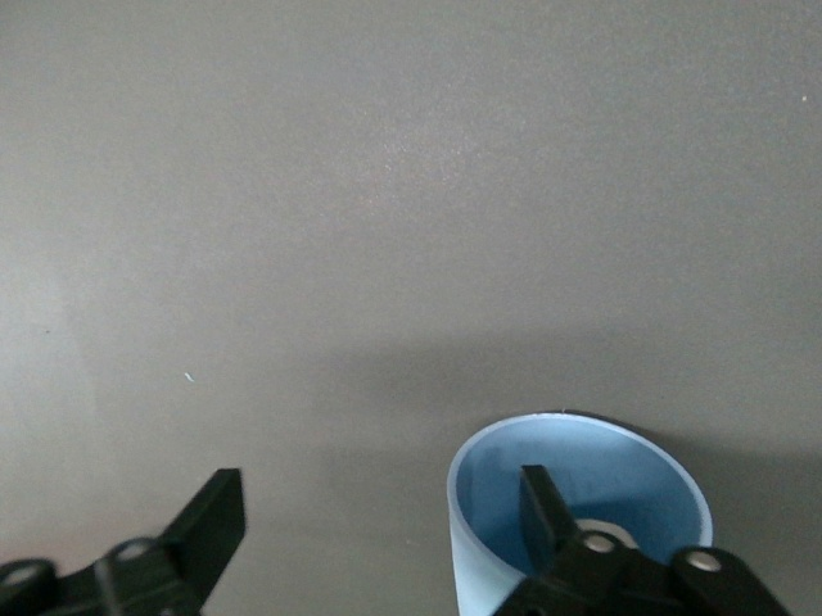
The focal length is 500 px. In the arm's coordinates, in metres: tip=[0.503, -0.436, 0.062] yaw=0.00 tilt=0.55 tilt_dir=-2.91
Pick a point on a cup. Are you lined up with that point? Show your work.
Cup: at (612, 475)
Going straight down, the gripper lands at: (472, 423)
Error right in the image: about 0.062 m
Error up in the image: about -0.003 m
Image right, in the arm's axes = (cos(yaw), sin(yaw)) = (cos(0.00), sin(0.00)) = (1.000, 0.000)
Image up, in the arm's axes = (-sin(yaw), cos(yaw)) = (0.000, 1.000)
Move = error right * image right + error up * image up = 0.062 * (1.000, 0.000) + (-0.003) * (0.000, 1.000) = (0.062, -0.003) m
Target = tip + move = (0.503, -0.436) + (0.062, -0.003) = (0.565, -0.439) m
Length of the move = sqrt(0.062^2 + (-0.003)^2) = 0.062 m
Lined up (within 0.02 m)? 0.062 >= 0.02, so no
